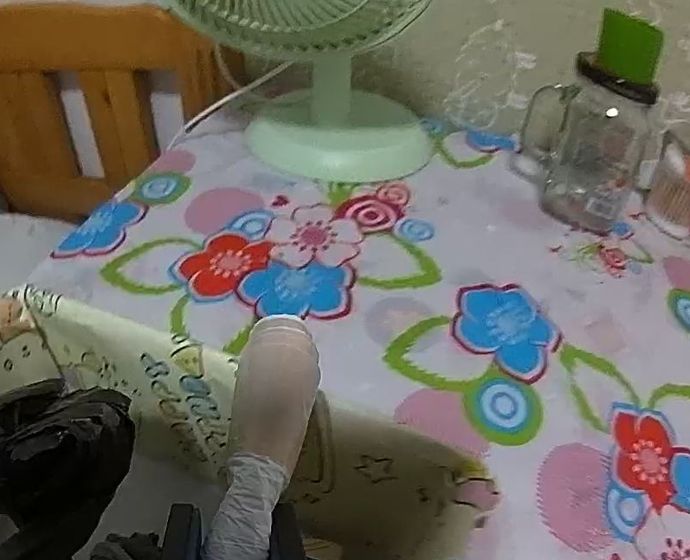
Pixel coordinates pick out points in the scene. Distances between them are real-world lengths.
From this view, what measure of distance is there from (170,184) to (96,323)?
0.890 ft

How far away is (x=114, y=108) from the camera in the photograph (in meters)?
0.648

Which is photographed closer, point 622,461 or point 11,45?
point 622,461

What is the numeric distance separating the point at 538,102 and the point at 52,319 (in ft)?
1.662

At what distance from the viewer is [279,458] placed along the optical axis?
0.105 metres

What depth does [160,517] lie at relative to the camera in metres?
0.209

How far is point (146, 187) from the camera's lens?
0.426m

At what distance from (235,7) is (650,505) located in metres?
0.398

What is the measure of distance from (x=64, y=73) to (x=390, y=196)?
52.7cm

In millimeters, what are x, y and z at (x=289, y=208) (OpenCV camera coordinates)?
(-42, -56, 414)

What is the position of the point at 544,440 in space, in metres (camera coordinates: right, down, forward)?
(0.114, 0.083, 0.275)

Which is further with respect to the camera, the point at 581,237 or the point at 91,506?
the point at 581,237

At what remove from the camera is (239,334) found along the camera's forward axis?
311 millimetres

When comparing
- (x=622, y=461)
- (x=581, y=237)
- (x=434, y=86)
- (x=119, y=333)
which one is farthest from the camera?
(x=434, y=86)

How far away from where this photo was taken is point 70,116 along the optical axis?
705 mm

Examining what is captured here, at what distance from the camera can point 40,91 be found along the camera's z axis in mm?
656

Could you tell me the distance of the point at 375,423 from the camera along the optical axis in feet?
0.527

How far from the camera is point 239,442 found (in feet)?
0.353

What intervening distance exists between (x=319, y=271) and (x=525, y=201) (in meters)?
0.216

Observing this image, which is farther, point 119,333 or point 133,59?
point 133,59

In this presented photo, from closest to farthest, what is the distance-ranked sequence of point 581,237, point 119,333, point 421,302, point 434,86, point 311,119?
point 119,333 → point 421,302 → point 581,237 → point 311,119 → point 434,86

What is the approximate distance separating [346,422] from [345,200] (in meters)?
0.286

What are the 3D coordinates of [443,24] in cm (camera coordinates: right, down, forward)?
(11.2, -26.5, 50.4)
